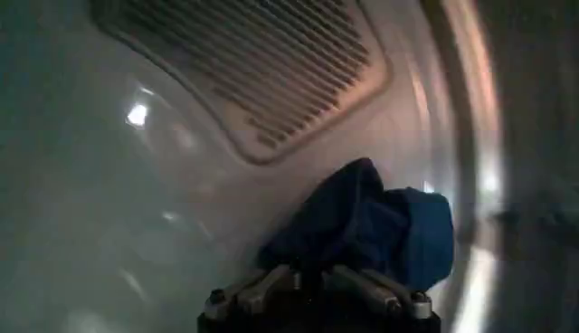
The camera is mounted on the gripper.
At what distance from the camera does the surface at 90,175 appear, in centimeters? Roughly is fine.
18 centimeters.

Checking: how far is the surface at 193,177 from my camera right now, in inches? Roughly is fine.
7 inches.

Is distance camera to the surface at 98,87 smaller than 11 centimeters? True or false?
False.

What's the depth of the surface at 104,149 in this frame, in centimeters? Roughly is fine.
18 centimeters.

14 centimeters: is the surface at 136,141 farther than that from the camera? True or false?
True.

